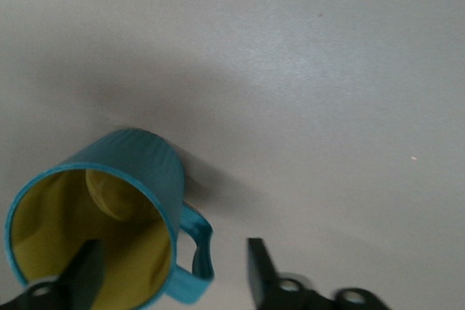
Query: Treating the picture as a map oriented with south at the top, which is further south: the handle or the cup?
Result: the cup
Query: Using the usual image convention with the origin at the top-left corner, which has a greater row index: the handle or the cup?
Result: the handle
